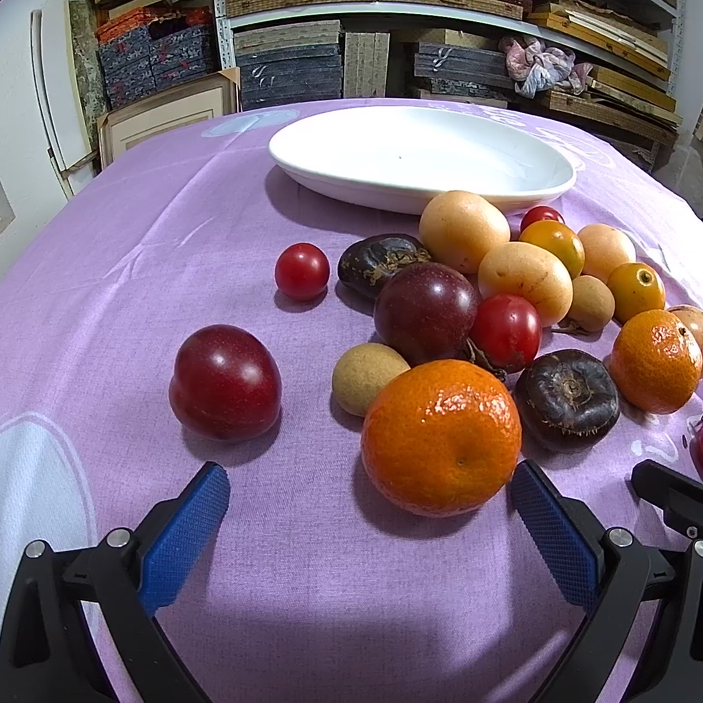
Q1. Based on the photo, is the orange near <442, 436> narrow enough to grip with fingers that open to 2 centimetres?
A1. No

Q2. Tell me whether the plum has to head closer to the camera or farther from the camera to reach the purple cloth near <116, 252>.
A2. farther

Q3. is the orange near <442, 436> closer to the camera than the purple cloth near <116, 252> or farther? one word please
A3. closer

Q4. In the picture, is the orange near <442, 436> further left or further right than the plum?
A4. right

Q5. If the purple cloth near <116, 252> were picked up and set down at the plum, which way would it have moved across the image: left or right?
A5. right

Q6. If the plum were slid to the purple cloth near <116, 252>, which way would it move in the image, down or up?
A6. up

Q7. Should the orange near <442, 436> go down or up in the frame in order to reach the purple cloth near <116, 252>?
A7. up

